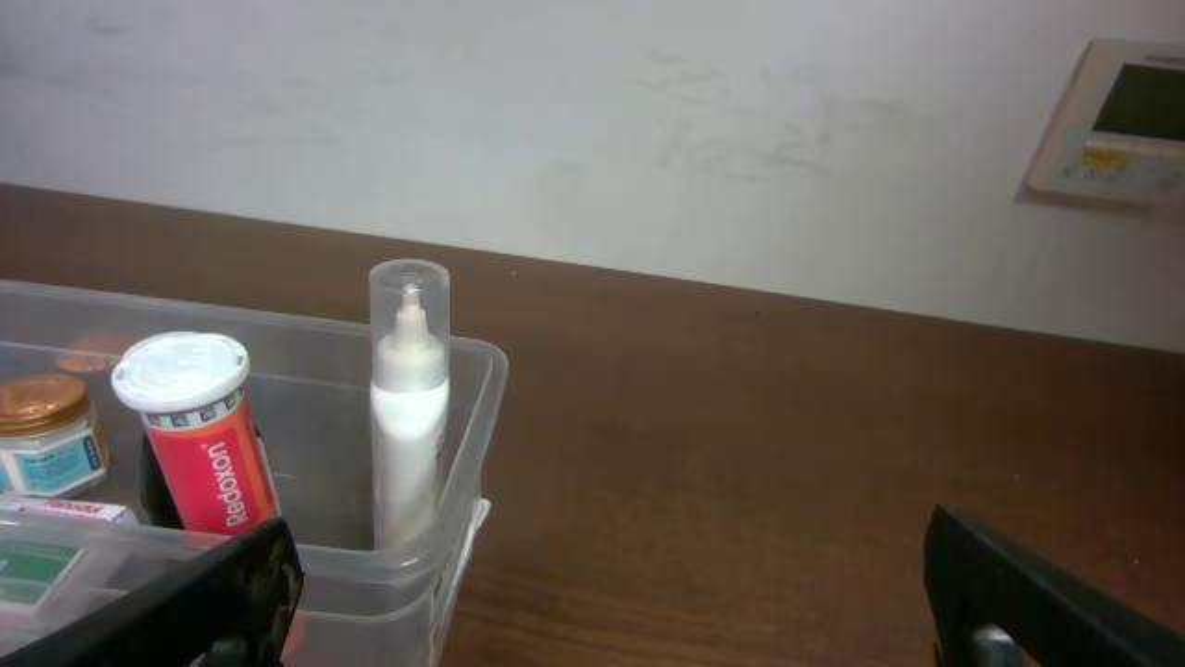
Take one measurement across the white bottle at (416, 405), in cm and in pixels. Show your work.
Actual size ≈ 2.9 cm
Opposite edges: (371, 405), (447, 405)
Size in pixels = 447 − 371 = 76 px
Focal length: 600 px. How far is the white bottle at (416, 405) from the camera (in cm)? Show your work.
Depth = focal length × actual size ÷ size in pixels = 600 × 2.9 ÷ 76 = 22.9 cm
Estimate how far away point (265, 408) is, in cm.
30.3
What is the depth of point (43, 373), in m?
0.303
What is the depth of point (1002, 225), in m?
0.571
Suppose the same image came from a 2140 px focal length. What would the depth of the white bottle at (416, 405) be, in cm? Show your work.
Depth = focal length × actual size ÷ size in pixels = 2140 × 2.9 ÷ 76 = 81.7 cm
